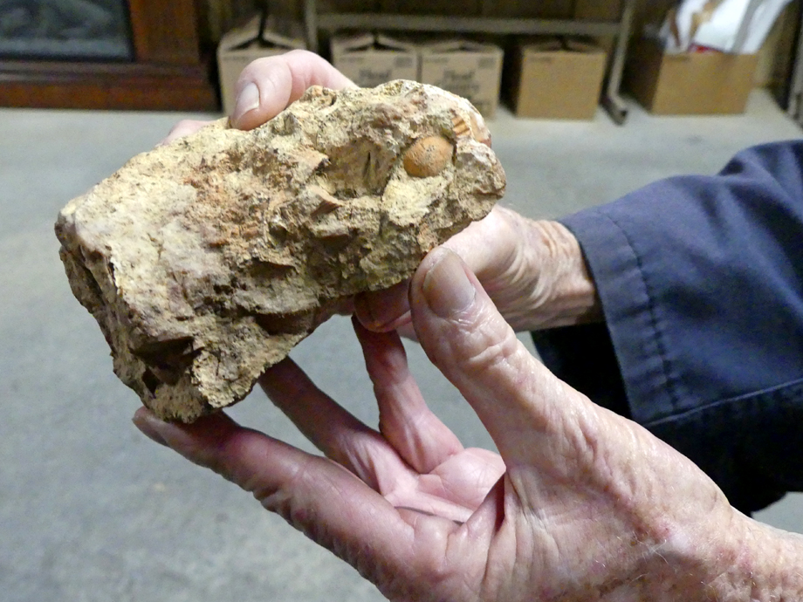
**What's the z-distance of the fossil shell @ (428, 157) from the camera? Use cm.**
The fossil shell @ (428, 157) sits 39.4 cm from the camera.

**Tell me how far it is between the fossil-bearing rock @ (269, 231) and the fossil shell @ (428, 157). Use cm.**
The estimated distance from the fossil shell @ (428, 157) to the fossil-bearing rock @ (269, 231) is 6.3 cm.

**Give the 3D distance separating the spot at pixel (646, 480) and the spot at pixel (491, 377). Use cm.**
Measured in 3D, the distance from the spot at pixel (646, 480) to the spot at pixel (491, 377) is 6.5 cm.

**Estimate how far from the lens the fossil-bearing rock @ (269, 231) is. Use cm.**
The depth at the fossil-bearing rock @ (269, 231) is 38.9 cm.

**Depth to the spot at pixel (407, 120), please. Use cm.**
The depth of the spot at pixel (407, 120) is 39.0 cm.

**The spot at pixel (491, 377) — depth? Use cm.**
Along the camera's viewing axis, the spot at pixel (491, 377) is 37.4 cm out.

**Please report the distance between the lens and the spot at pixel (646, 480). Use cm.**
The spot at pixel (646, 480) appears at a camera distance of 37.7 cm.

